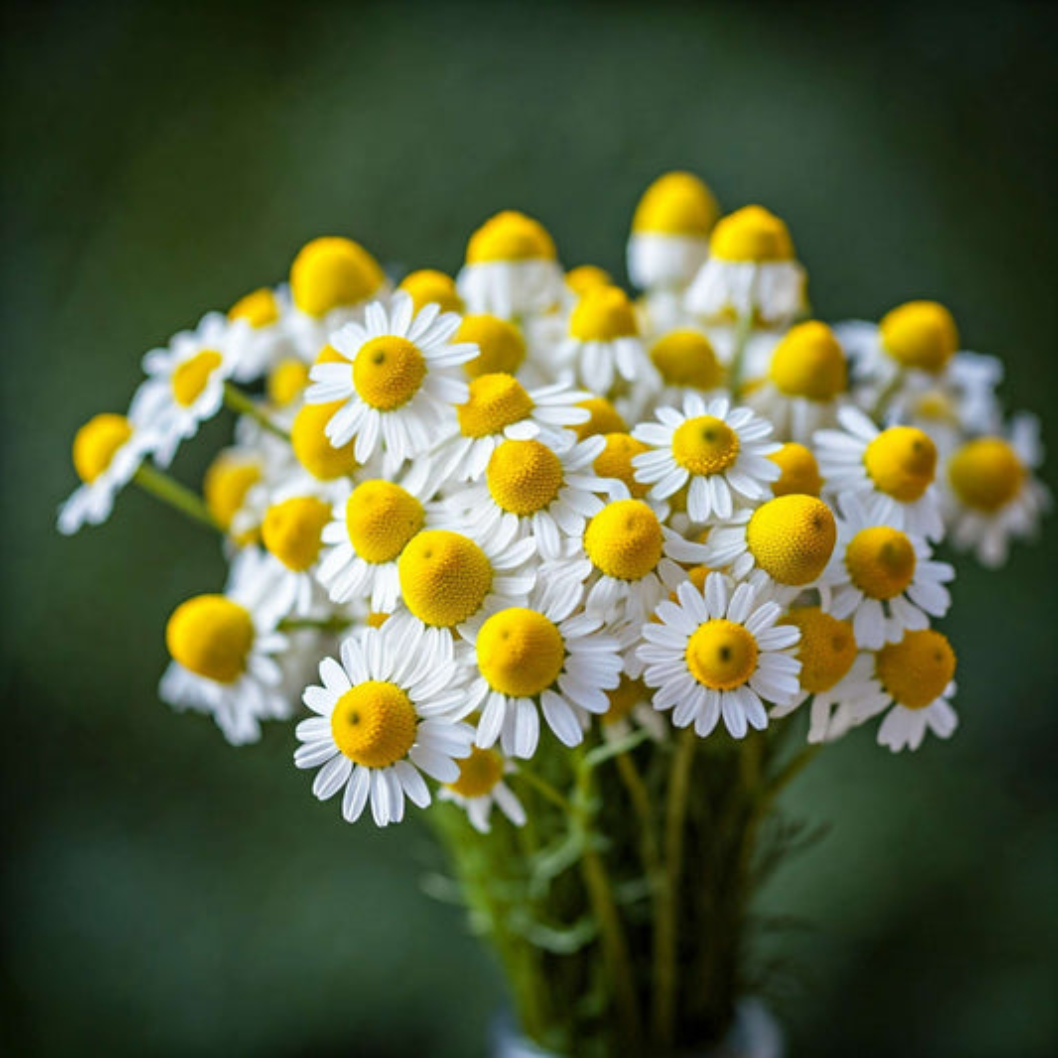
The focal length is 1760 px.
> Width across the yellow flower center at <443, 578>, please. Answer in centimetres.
1.1 centimetres.
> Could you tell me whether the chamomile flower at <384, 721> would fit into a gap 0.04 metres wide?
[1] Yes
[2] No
1
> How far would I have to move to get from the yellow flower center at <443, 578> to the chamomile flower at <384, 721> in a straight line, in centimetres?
1.8 centimetres.
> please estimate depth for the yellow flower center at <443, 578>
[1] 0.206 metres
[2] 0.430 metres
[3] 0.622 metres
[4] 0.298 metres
1
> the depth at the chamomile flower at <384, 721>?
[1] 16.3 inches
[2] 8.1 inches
2
